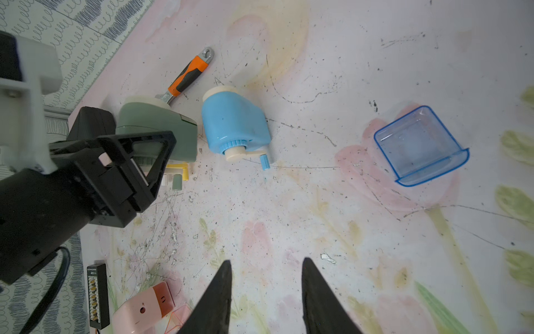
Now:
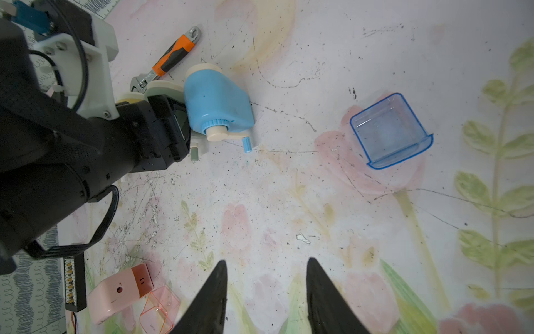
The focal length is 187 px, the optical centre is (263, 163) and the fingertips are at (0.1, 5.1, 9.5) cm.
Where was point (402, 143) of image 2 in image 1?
[431, 157]
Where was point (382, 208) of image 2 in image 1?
[413, 226]
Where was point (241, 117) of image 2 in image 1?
[259, 136]
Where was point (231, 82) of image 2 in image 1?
[247, 101]
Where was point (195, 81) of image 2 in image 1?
[212, 104]
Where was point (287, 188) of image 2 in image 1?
[308, 205]
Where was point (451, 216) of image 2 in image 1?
[494, 235]
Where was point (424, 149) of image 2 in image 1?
[459, 164]
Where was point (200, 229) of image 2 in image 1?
[219, 247]
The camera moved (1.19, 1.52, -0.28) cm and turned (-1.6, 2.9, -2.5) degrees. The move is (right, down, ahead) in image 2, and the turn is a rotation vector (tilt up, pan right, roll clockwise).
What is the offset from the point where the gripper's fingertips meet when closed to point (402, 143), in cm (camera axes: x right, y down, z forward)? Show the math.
Same point in image 1: (431, 157)
Lens distortion: small, but non-square pixels can throw off triangulation
Depth ~ 19.7 cm
Right of the camera ~ 14.6 cm
Down from the camera ~ -1.9 cm
From the fingertips = (right, down, depth) - fingertips = (14.6, -1.9, 19.7) - (0.1, 5.1, 9.5) = (14.5, -7.0, 10.2) cm
Between the fingers? no
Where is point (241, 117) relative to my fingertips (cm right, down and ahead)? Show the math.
Same point in image 1: (259, 136)
Lens distortion: small, but non-square pixels can throw off triangulation
Depth ~ 24.2 cm
Right of the camera ~ -2.9 cm
Down from the camera ~ -5.5 cm
From the fingertips = (right, down, depth) - fingertips = (-2.9, -5.5, 24.2) - (0.1, 5.1, 9.5) = (-3.0, -10.6, 14.7) cm
Between the fingers? no
